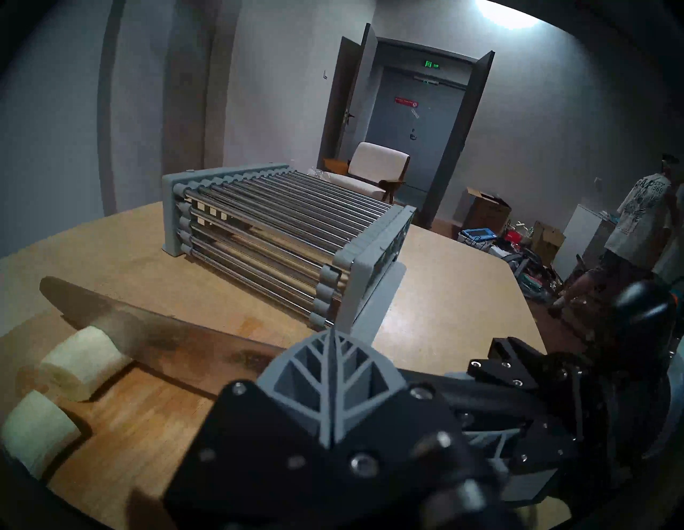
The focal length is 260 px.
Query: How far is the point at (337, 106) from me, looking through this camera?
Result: 3.28 m
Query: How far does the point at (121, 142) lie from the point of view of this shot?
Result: 1.16 m
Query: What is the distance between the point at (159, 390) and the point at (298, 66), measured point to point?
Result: 2.46 m
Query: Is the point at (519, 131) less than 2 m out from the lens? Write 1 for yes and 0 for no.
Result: 0
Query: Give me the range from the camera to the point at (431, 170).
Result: 5.30 m
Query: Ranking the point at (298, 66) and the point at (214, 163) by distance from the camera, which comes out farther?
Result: The point at (298, 66)
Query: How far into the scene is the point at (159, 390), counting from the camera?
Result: 0.14 m
